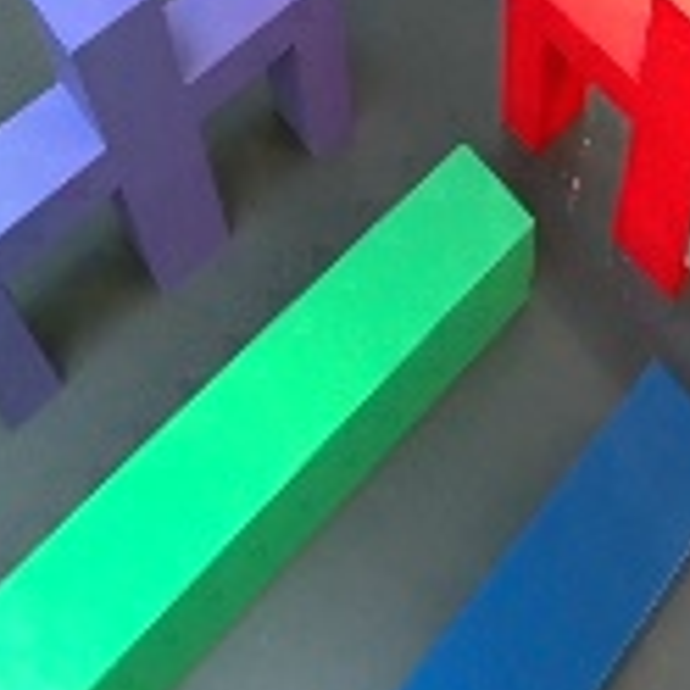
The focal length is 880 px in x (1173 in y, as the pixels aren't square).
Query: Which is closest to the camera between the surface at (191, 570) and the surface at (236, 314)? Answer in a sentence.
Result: In this photo, of the surface at (191, 570) and the surface at (236, 314), the one closer to the camera is the surface at (191, 570).
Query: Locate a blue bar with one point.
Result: (531, 681)
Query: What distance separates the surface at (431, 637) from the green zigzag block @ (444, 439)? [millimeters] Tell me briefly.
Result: This photo doesn't show any green zigzag block.
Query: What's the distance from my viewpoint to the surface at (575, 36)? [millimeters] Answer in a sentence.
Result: From the look of it, the surface at (575, 36) is 287 millimeters from the camera.
